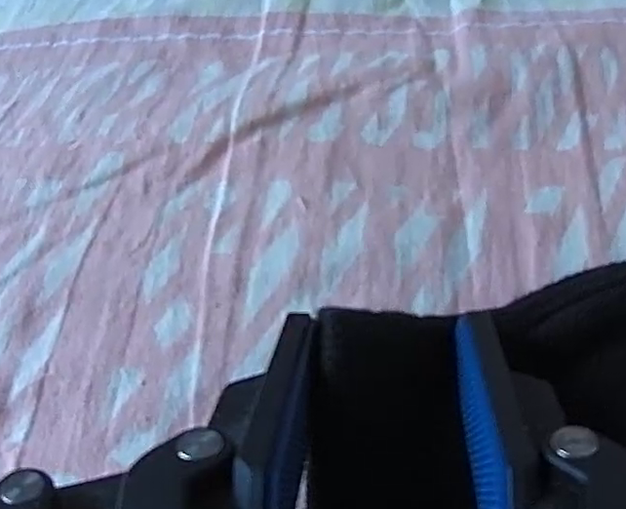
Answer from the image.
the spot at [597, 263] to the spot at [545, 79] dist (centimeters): 6.2
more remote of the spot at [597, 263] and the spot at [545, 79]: spot at [545, 79]
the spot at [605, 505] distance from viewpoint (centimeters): 6.2
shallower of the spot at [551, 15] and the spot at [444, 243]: spot at [444, 243]
